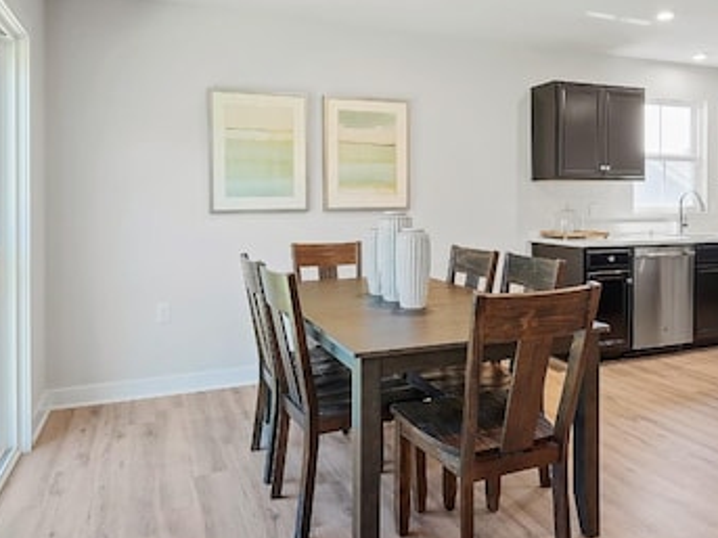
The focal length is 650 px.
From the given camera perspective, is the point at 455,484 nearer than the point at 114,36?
Yes

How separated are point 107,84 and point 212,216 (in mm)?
1018

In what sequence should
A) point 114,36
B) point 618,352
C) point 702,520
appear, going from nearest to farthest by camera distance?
point 702,520 → point 114,36 → point 618,352

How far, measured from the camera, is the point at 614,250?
4.78m

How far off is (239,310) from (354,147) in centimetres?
137

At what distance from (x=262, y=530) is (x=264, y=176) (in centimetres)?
242

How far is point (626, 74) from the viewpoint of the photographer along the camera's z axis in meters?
5.43

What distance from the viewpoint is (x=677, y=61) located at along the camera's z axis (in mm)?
5525

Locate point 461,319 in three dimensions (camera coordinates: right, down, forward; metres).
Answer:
(0.39, 0.18, 2.41)

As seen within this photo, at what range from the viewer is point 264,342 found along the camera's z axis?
2800mm

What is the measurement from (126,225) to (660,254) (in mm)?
3856

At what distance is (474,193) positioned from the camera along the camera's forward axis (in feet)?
16.4

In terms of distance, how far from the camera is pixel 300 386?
8.04 feet

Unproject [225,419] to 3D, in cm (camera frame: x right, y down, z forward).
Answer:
(-73, 82, 378)

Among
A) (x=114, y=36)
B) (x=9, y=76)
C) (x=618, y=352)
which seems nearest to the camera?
(x=9, y=76)

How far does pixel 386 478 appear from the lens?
9.75 ft

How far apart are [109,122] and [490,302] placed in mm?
3047

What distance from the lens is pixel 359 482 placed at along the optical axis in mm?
2047

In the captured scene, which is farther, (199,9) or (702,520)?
(199,9)

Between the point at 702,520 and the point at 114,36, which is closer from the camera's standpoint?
the point at 702,520

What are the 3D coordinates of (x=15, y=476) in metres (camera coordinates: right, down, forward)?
(-1.50, 0.90, 3.10)

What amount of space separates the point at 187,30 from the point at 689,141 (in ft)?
14.9

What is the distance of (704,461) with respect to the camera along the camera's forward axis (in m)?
3.01
